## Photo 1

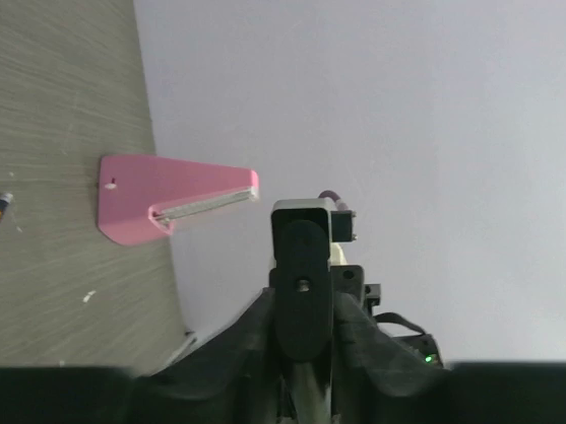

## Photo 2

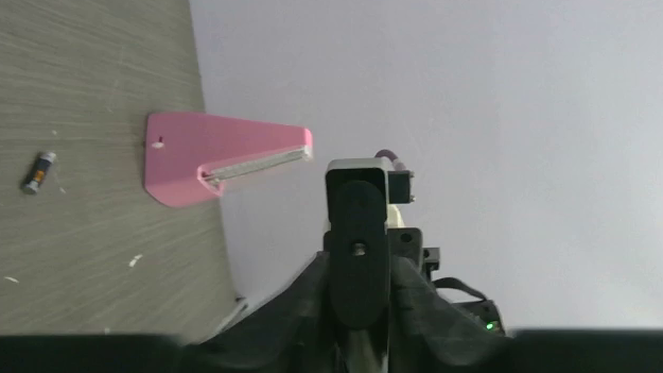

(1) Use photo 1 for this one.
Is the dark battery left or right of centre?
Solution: Left
